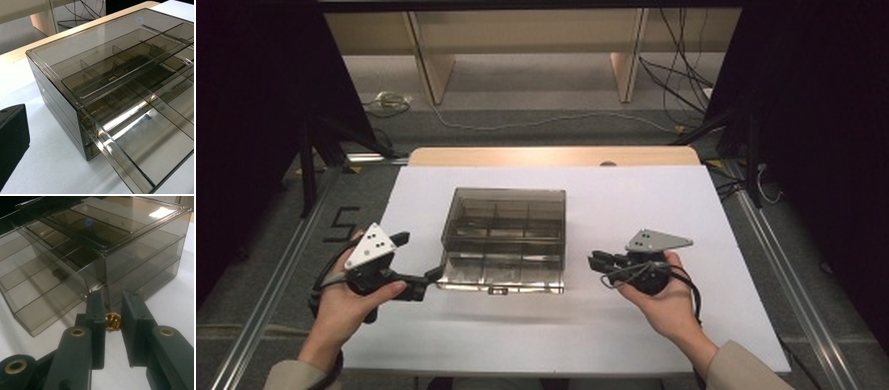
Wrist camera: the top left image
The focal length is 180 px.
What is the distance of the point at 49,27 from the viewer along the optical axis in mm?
1799

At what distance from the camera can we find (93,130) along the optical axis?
0.540ft

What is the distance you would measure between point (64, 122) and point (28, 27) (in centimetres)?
232.7

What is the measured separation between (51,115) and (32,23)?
87.42 inches

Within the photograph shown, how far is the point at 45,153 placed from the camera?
9.33 inches

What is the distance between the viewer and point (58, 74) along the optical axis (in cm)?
27.5

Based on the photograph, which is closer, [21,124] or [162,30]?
[21,124]

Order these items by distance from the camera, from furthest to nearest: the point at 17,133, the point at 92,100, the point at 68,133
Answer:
the point at 68,133 → the point at 92,100 → the point at 17,133

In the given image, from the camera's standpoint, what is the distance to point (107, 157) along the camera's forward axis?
0.158 metres

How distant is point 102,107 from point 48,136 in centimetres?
9.2

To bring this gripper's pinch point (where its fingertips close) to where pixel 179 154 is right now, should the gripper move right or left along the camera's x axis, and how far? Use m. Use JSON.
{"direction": "right", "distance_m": 0.096}

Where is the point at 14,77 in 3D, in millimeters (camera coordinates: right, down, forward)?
(-170, -41, 362)

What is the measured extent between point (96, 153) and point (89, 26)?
43.0cm

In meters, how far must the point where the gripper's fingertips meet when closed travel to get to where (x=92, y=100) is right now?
0.051

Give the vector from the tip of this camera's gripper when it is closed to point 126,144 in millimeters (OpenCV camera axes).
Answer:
(29, 57, 127)

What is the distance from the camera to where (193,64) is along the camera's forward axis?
251 millimetres

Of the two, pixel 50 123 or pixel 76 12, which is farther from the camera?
pixel 76 12

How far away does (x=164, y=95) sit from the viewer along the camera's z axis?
0.255 metres

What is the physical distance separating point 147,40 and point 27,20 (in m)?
2.518

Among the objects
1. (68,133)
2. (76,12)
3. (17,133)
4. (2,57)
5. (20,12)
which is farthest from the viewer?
(76,12)

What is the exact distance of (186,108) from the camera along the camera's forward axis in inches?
11.03

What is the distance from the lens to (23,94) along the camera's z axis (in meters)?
0.324

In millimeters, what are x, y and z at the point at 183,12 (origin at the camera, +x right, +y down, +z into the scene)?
(282, -277, 567)

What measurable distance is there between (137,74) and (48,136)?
0.157 meters

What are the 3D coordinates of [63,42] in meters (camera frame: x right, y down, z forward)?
(-0.048, -0.079, 0.253)

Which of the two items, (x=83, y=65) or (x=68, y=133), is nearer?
(x=68, y=133)

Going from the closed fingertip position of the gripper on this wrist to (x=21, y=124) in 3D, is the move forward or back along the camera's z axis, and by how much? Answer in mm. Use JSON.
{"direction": "back", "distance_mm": 28}
